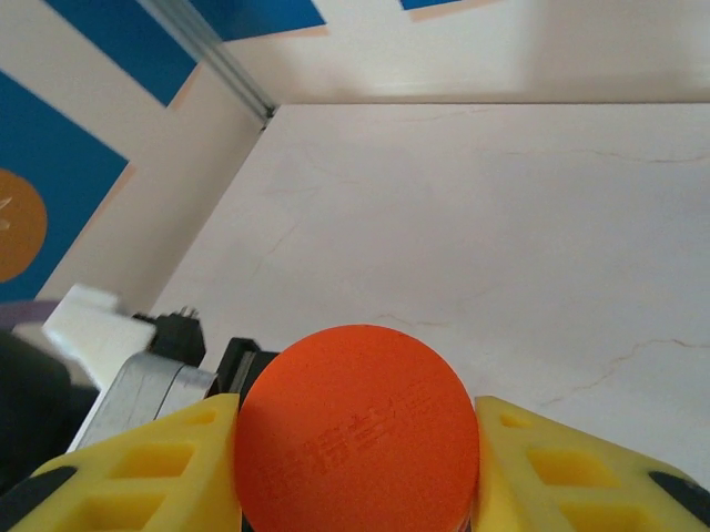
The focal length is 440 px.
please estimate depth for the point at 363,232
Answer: About 540mm
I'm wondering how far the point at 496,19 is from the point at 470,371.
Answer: About 353mm
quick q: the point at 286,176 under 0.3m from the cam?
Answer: Nope
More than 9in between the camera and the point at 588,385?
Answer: Yep
